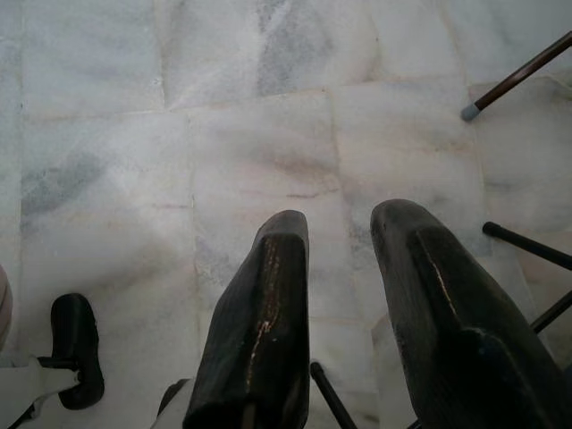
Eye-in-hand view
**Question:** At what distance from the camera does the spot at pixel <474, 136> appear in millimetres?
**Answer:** 747 millimeters

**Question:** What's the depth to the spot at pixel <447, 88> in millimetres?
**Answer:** 755 millimeters

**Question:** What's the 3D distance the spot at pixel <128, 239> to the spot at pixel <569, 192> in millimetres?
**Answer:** 896 millimeters

